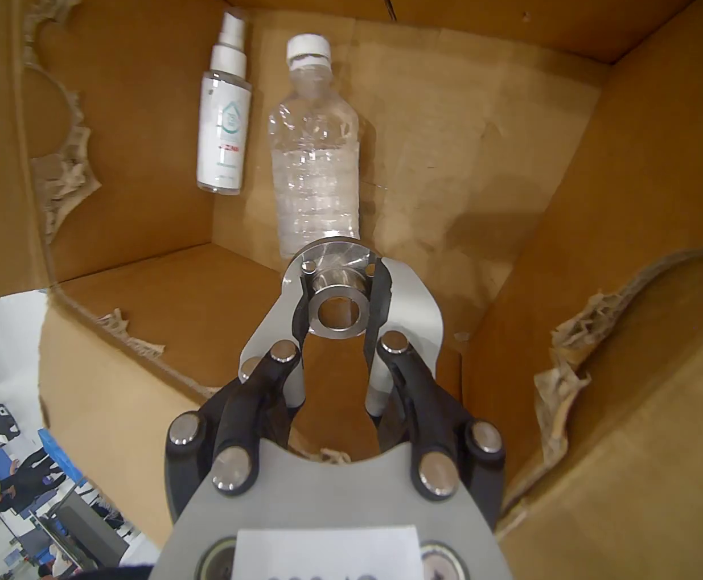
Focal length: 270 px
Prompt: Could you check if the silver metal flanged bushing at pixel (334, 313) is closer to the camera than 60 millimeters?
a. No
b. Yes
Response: a

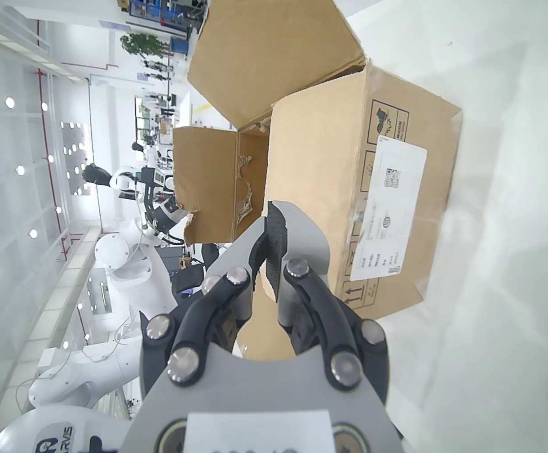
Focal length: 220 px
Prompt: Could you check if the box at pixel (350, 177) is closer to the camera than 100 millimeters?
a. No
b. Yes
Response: a

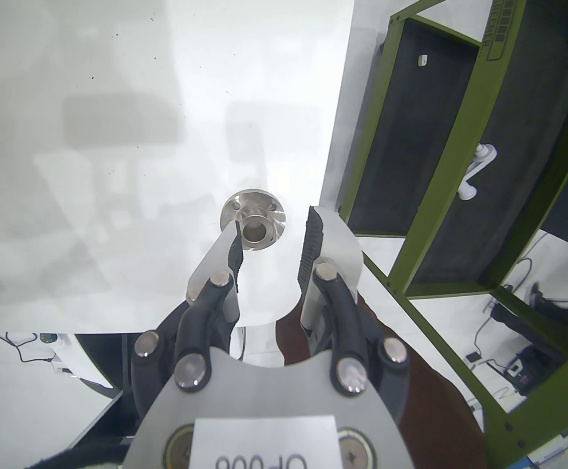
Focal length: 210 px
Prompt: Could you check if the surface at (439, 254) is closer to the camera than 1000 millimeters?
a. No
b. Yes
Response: b

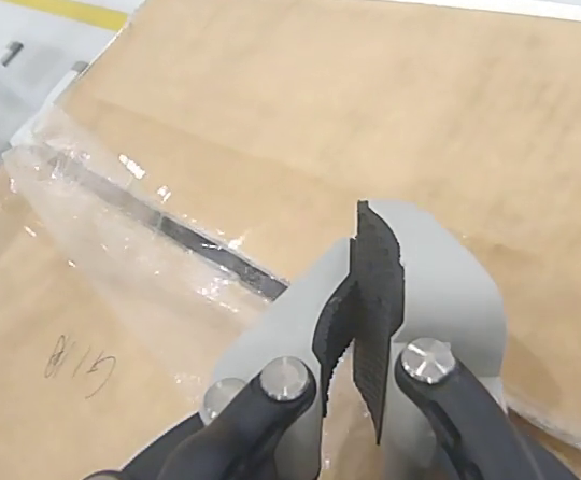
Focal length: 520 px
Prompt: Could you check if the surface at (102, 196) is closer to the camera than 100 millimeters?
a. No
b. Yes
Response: a

